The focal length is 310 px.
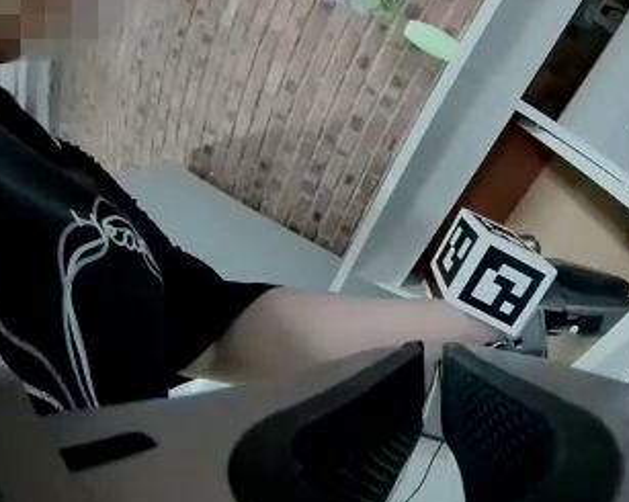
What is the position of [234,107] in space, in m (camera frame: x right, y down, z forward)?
(-0.284, -0.451, 0.990)

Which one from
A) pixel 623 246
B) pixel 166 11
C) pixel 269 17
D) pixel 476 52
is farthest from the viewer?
pixel 166 11

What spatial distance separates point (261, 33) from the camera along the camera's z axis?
82.4cm

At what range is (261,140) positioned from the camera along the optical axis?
1.02 meters

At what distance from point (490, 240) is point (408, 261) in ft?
0.68

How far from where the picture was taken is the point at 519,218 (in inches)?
15.27

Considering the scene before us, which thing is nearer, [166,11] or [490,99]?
[490,99]

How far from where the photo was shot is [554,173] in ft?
1.08

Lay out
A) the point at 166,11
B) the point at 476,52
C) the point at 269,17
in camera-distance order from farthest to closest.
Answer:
the point at 166,11
the point at 269,17
the point at 476,52

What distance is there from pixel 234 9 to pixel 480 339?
1.06 m

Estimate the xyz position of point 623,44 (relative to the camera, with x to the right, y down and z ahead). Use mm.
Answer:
(648, -447, 344)

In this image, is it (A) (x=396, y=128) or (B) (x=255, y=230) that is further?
(B) (x=255, y=230)

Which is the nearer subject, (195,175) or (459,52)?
(459,52)

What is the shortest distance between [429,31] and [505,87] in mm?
377

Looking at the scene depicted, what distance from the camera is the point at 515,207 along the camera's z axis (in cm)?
39.4

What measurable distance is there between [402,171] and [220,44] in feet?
3.02

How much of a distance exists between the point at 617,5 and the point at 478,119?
72.6 centimetres

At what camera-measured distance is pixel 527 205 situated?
14.73 inches

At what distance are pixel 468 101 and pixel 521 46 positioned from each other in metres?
0.08

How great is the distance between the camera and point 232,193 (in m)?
1.18

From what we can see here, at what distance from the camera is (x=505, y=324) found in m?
0.22

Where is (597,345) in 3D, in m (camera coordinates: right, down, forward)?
(0.180, 0.076, 0.152)

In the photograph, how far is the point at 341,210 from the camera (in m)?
1.04
